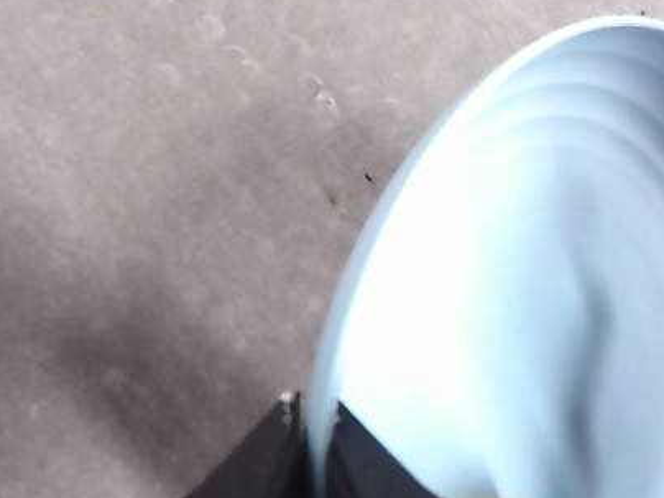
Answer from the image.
Please tell me the depth of the surface at (659, 280) as seen from the camera.
1: 0.799 m
2: 0.210 m
3: 0.409 m
2
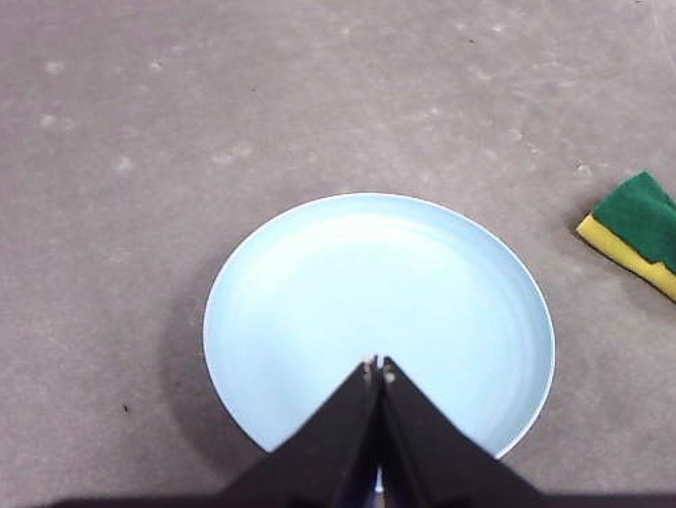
Please tell me the depth of the plate @ (380, 315) as seen from the camera.
1: 3.632 m
2: 1.717 m
3: 0.384 m
4: 0.812 m
3
